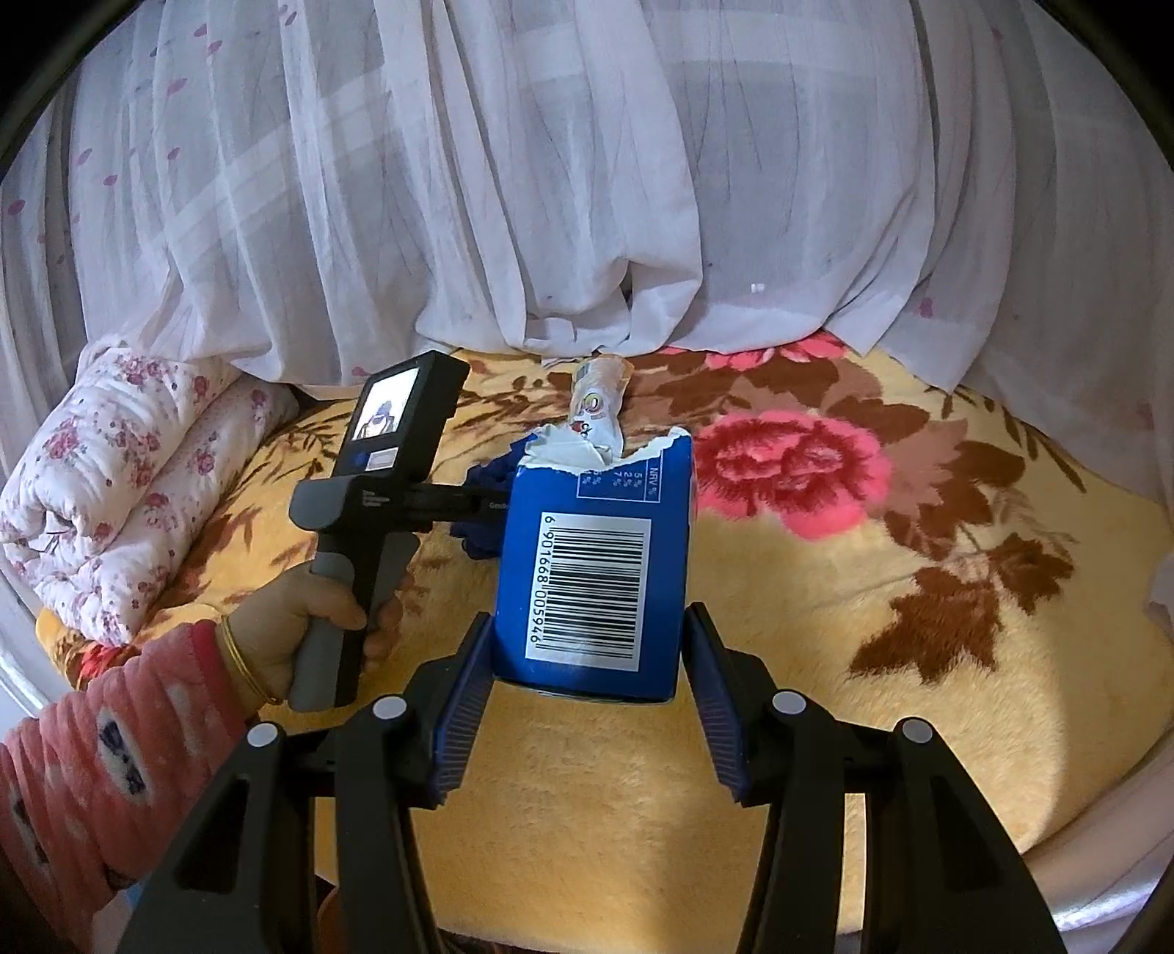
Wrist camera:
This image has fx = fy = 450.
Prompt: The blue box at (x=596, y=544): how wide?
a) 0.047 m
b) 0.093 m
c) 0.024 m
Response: a) 0.047 m

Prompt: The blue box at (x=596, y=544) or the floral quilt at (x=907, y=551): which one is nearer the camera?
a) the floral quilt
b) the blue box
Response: b) the blue box

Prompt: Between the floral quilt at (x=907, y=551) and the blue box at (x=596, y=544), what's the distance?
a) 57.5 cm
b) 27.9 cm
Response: b) 27.9 cm

